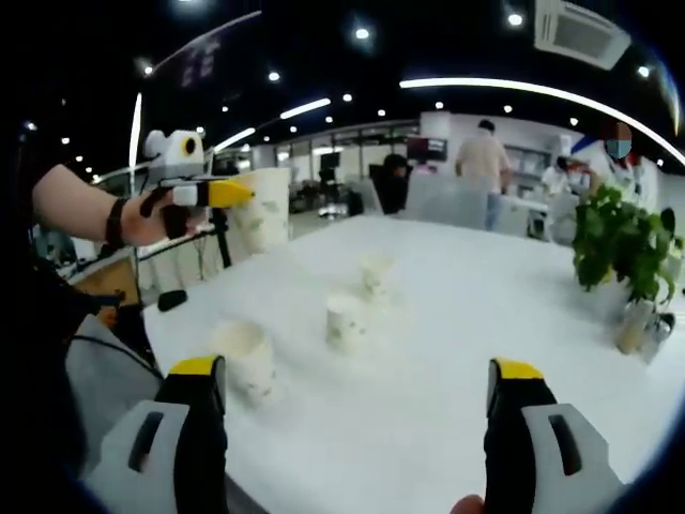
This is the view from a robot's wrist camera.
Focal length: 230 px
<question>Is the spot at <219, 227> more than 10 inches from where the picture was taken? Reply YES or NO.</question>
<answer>YES</answer>
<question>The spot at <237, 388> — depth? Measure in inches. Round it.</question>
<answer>10 inches</answer>
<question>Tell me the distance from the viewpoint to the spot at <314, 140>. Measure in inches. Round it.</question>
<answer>209 inches</answer>
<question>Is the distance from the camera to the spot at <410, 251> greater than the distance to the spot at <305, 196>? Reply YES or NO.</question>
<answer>NO</answer>
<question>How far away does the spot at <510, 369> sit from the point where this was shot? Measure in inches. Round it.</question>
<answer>3 inches</answer>
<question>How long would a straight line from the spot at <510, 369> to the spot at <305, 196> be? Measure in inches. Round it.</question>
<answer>226 inches</answer>
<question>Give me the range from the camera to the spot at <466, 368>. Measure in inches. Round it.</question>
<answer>11 inches</answer>
